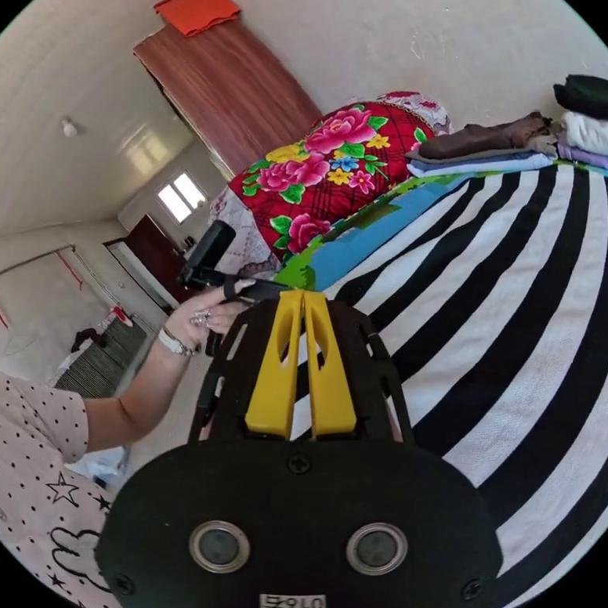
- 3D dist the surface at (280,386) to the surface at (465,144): 79.6 centimetres
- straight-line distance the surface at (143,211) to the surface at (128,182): 97.9 centimetres
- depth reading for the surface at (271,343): 8.6 centimetres
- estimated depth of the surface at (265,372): 7.5 centimetres
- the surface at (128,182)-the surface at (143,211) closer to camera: The surface at (128,182)
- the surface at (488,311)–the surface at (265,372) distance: 25.2 centimetres
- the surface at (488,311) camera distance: 19.7 centimetres
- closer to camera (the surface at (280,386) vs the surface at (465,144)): The surface at (280,386)
